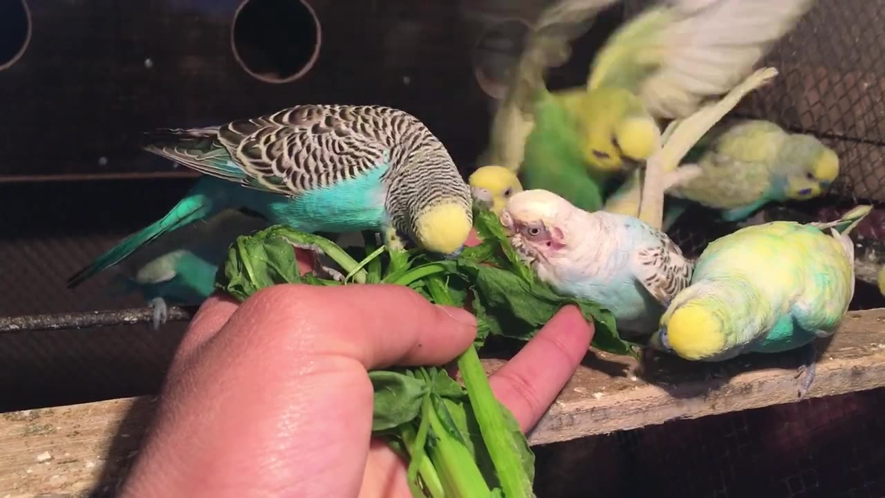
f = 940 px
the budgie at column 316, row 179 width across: 5.1cm.
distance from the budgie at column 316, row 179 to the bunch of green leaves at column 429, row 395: 12.6cm.
